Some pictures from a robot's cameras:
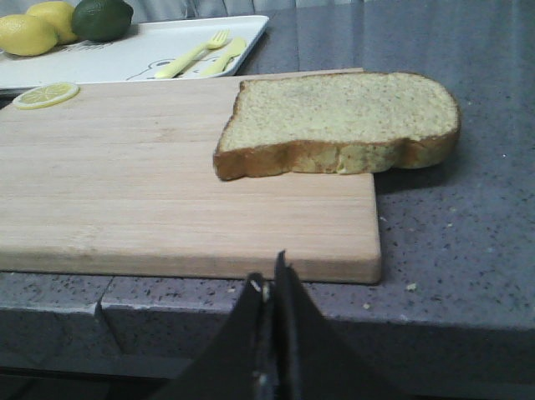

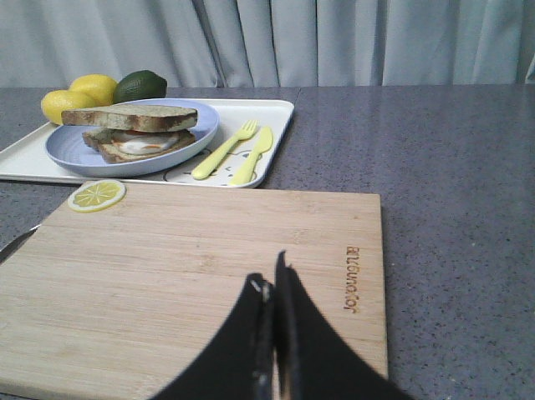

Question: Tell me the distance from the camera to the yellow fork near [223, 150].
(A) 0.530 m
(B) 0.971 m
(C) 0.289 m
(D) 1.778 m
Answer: A

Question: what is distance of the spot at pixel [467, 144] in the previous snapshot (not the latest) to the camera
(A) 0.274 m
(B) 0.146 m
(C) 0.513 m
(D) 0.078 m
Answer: A

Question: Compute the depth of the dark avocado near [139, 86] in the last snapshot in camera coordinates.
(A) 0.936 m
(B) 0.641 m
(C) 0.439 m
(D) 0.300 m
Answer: B

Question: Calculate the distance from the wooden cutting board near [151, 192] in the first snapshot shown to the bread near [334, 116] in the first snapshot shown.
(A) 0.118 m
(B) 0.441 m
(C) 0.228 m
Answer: A

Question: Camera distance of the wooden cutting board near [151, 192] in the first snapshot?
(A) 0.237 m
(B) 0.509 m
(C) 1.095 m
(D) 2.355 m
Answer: A

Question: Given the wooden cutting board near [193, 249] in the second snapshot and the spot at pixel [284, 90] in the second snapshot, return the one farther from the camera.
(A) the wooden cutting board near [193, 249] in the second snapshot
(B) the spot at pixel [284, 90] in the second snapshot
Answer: B

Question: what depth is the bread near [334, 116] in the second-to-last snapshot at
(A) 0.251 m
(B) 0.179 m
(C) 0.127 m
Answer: A

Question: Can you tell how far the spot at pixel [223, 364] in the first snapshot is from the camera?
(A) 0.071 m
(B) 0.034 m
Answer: A

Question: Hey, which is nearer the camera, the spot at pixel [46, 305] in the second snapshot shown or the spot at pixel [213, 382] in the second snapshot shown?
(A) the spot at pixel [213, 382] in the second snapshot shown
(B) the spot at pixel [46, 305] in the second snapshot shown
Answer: A

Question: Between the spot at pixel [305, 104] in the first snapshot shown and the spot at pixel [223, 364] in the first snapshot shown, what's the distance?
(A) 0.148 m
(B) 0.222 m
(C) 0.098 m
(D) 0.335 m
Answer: B

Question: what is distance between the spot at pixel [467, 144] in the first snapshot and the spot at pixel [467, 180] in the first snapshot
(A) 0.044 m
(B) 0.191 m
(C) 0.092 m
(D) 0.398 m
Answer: A

